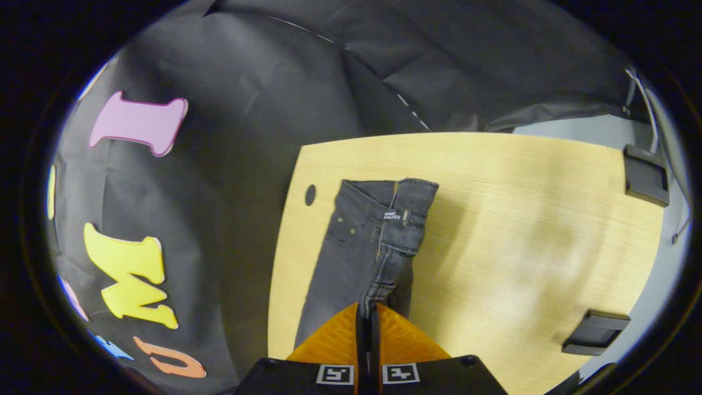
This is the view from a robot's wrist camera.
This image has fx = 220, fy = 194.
- farther from camera (the spot at pixel <295, 135> vs the jeans at <364, 249>): The spot at pixel <295, 135>
- the spot at pixel <260, 120> compared to the spot at pixel <471, 239>, nearer: The spot at pixel <471, 239>
- measured distance the spot at pixel <295, 135> to the jeans at <364, 249>: 45.7 centimetres
- camera range to the spot at pixel <364, 118>: 68.9 centimetres
- camera depth of the spot at pixel <354, 121>: 66.6 centimetres
- the spot at pixel <288, 68> depth estimate: 50.0 centimetres
- Euclidean distance the spot at pixel <207, 193> to the spot at pixel <354, 121>: 50.3 centimetres
